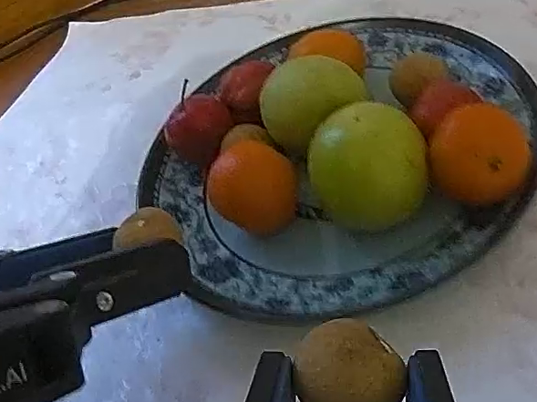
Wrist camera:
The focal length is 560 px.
<question>Rotate the picture 90 degrees clockwise: which edge, bottom or top, is the green apple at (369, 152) now closer to?</question>
<answer>Bottom.</answer>
<question>To slide the green apple away from the centre of the photo, which side of it should I push, left or right?</question>
<answer>Left.</answer>
